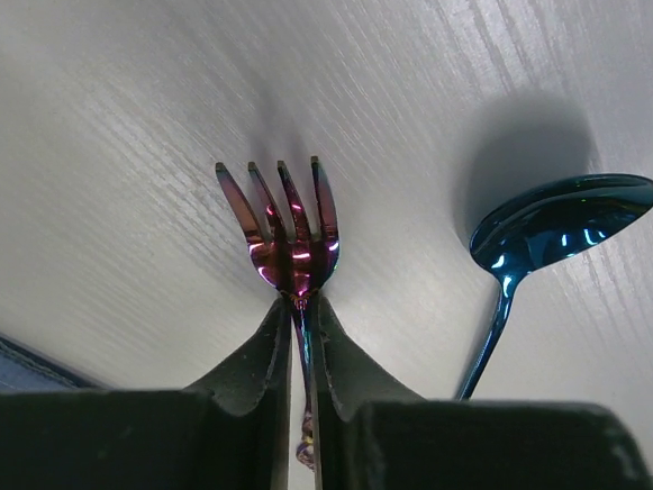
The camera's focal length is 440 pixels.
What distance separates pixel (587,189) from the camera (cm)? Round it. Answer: 10
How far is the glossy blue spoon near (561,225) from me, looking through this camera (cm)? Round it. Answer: 11
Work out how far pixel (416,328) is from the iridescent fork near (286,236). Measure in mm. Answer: 65
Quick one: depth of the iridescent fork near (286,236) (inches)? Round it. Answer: 5
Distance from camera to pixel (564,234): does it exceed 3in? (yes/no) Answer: yes
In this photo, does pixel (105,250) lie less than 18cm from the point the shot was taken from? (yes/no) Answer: yes
